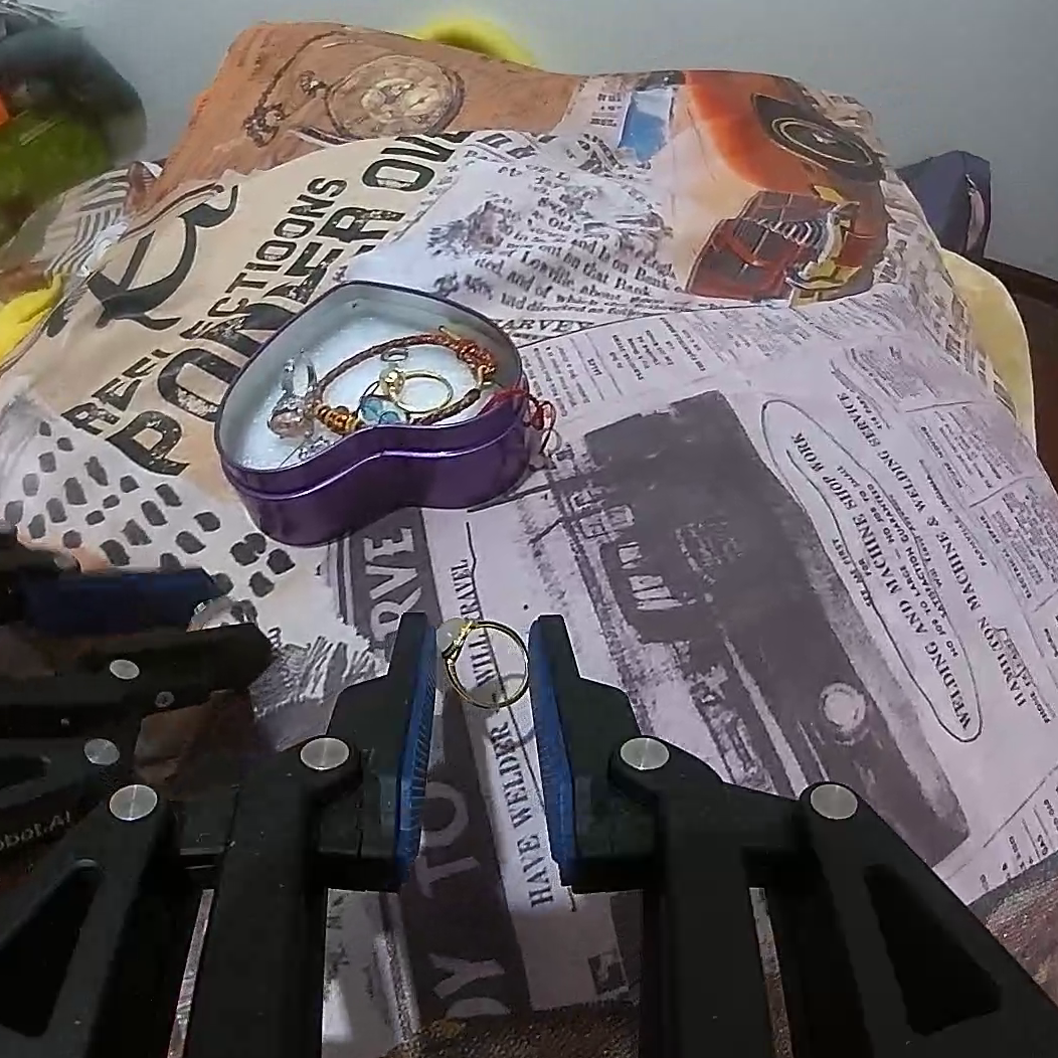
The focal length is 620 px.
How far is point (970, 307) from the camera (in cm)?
30.3
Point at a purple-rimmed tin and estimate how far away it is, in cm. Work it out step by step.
Location: (467, 460)
Endpoints: (217, 442), (521, 365)
Apparent size = sqrt((521 - 217)^2 + (442 - 365)^2) = 314 px
Actual size ≈ 9.8 cm
Distance from the camera = focal length * actual size / apparent size = 620 * 9.8 / 314 = 19.4 cm
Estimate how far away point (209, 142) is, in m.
0.506
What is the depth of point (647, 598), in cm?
15.7
